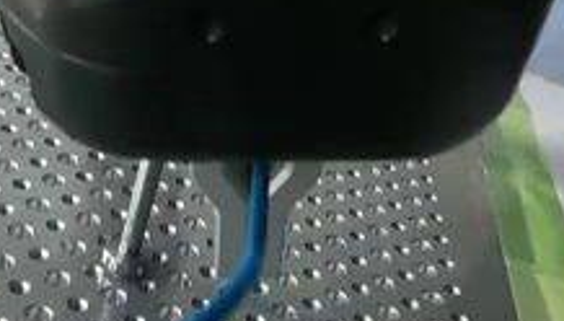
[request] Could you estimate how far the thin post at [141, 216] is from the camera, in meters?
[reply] 0.266 m
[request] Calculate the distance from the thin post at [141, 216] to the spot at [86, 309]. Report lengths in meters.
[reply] 0.037 m
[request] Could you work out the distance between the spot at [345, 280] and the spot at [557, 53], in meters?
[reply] 0.524 m
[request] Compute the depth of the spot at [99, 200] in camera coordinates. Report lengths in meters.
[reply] 0.311 m
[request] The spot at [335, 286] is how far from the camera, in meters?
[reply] 0.309 m
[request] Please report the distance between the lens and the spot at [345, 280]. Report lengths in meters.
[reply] 0.313 m
